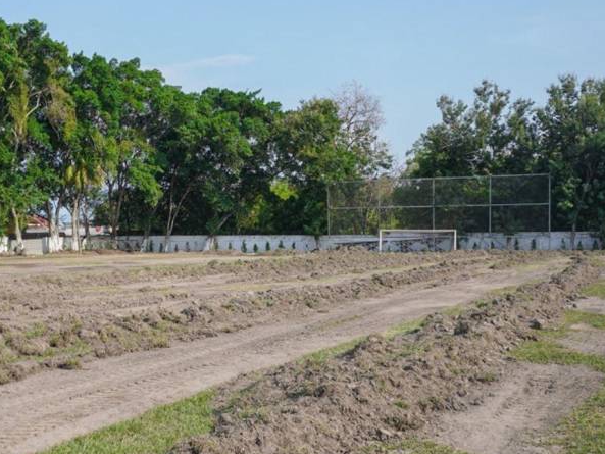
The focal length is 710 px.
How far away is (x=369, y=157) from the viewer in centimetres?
5362

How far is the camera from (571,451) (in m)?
5.17

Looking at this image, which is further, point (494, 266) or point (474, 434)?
point (494, 266)

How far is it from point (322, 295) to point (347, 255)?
19.0 metres

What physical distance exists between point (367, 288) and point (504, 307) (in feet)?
18.7

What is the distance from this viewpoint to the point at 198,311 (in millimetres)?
11918

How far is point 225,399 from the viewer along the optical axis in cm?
672

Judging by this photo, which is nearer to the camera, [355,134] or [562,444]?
[562,444]

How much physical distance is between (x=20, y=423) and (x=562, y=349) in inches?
259

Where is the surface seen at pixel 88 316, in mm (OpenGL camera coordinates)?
(-3553, -1487, -11554)

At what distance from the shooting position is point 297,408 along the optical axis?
5.65 meters

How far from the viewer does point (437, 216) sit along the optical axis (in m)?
41.9

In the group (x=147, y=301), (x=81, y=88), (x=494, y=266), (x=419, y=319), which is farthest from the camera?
(x=81, y=88)

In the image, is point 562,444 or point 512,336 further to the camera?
point 512,336

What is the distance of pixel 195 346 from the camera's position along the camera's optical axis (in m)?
9.82

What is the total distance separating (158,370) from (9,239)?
4208cm

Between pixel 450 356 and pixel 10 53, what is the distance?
114ft

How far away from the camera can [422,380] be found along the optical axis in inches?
268

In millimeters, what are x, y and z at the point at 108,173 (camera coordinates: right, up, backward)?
(-12112, 3316, -43878)

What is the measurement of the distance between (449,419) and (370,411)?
2.45 ft

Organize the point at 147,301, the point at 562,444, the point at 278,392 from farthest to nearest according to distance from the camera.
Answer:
1. the point at 147,301
2. the point at 278,392
3. the point at 562,444

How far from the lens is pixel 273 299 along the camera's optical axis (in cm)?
1444

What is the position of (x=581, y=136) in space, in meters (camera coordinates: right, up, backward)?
(16.02, 5.21, -41.64)
